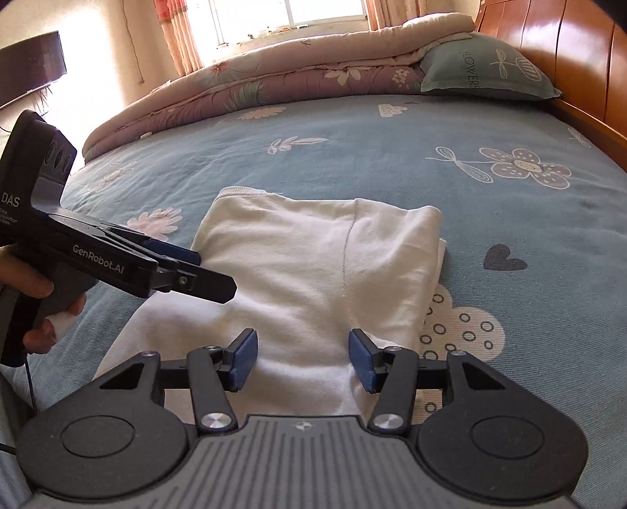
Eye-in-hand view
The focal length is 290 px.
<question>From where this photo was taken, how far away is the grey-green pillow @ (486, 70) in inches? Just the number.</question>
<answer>21.3</answer>
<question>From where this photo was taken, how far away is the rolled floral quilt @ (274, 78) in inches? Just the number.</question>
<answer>33.2</answer>
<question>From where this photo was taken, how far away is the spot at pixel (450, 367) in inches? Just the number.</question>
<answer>3.1</answer>
